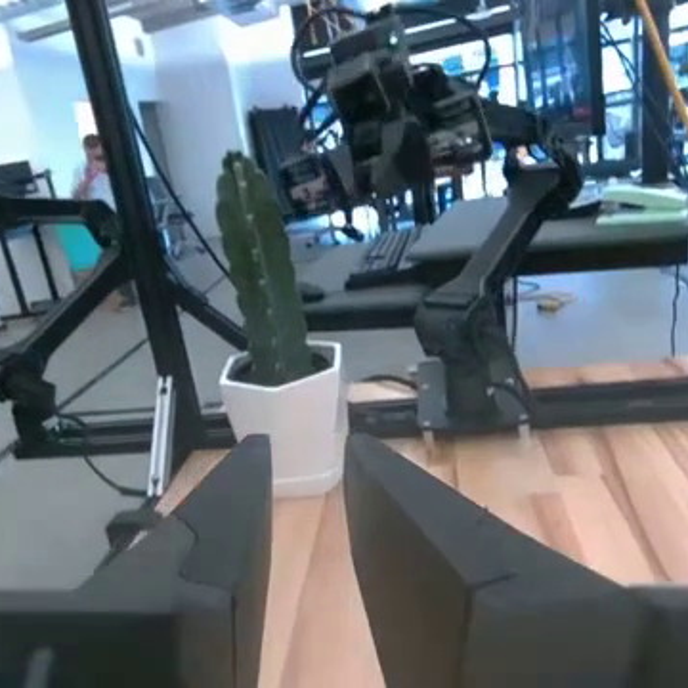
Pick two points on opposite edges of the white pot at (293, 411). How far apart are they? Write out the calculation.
True span: about 12.4 cm
Edge pixels: (232, 426), (346, 414)
Span in the image = sqrt((346 - 232)^2 + (426 - 414)^2) = 115 px
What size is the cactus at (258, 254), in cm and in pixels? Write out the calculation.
True span: about 23.4 cm
Edge pixels: (241, 153), (281, 383)
Span in the image = sqrt((281 - 241)^2 + (383 - 153)^2) = 233 px
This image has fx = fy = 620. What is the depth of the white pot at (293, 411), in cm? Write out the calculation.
Distance = focal length * true span / span in the image = 620 * 12.4 / 115 = 66.9 cm
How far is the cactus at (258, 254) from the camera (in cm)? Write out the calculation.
Distance = focal length * true span / span in the image = 620 * 23.4 / 233 = 62.3 cm
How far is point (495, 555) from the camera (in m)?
0.06
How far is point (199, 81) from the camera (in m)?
5.24
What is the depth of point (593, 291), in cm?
364.6
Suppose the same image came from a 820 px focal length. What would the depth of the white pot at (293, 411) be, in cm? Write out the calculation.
Distance = focal length * true span / span in the image = 820 * 12.4 / 115 = 88.4 cm
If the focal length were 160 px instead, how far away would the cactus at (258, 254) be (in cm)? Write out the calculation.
Distance = focal length * true span / span in the image = 160 * 23.4 / 233 = 16.1 cm
